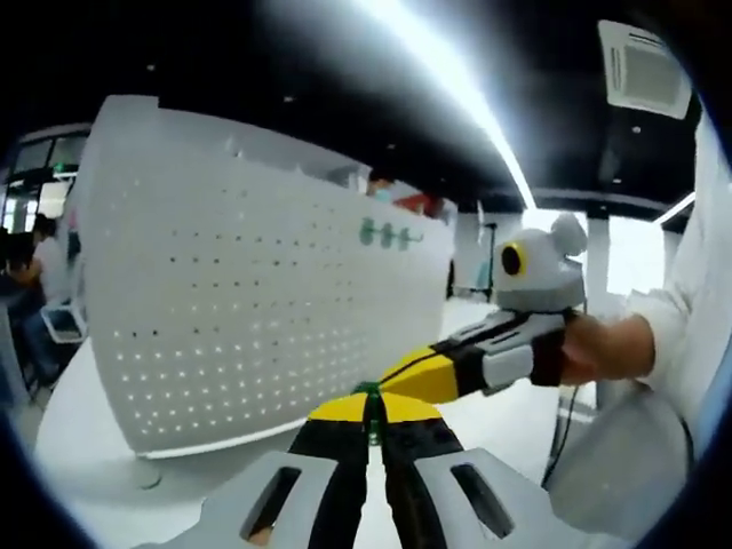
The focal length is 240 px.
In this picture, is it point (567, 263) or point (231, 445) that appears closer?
point (567, 263)

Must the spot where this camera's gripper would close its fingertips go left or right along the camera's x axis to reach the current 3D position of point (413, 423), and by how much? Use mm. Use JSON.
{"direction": "right", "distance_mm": 18}

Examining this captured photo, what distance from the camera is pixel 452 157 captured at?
3378mm

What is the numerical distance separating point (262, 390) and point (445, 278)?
1.667ft

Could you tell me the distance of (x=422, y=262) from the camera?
0.523m

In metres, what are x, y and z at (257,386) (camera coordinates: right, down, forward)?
(-0.148, 0.140, 0.276)

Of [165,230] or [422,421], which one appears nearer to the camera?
[422,421]

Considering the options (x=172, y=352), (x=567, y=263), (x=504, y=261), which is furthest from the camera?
(x=172, y=352)

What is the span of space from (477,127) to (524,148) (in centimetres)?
83.3

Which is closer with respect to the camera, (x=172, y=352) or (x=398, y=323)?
(x=172, y=352)

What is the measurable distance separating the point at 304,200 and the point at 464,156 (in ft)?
12.653

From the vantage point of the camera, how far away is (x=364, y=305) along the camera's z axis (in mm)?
406

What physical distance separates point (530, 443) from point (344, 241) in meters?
0.456

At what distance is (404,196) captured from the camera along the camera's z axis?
4141mm

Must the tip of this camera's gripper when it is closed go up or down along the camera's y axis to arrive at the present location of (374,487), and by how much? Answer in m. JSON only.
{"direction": "down", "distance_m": 0.203}

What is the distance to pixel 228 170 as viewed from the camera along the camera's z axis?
0.217 metres

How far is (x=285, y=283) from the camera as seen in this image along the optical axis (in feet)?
0.966

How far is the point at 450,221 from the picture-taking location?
4762 millimetres

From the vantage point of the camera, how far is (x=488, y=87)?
5.557 ft

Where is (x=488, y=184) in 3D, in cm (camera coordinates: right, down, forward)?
(235.6, -188.5, 414.0)

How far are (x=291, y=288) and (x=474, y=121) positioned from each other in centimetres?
324.4

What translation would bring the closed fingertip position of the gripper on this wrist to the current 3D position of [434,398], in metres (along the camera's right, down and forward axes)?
(0.040, 0.019, 0.002)

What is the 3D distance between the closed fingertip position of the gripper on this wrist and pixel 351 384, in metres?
0.317

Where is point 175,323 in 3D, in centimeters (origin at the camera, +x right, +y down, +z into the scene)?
(-20.8, 4.6, 19.6)

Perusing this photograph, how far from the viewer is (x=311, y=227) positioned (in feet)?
1.023

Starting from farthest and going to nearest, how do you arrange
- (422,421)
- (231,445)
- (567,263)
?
1. (231,445)
2. (567,263)
3. (422,421)

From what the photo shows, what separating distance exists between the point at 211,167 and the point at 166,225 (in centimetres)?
7.9
